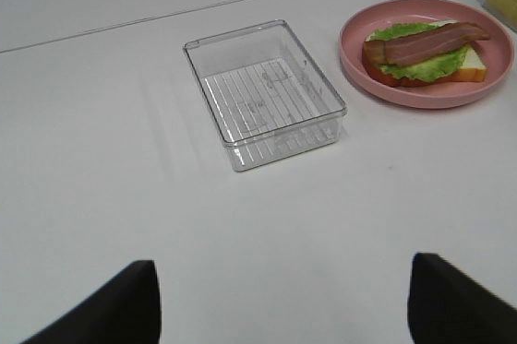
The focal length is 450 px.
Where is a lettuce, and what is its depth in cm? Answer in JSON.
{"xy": [439, 66], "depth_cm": 53.7}
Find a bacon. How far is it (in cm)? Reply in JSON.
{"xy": [410, 50], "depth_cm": 55.0}
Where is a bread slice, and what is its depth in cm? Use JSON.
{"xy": [472, 71], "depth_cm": 53.8}
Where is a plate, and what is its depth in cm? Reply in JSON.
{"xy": [497, 51], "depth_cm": 56.5}
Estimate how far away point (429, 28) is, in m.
0.58
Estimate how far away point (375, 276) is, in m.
0.39
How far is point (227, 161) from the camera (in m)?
0.49
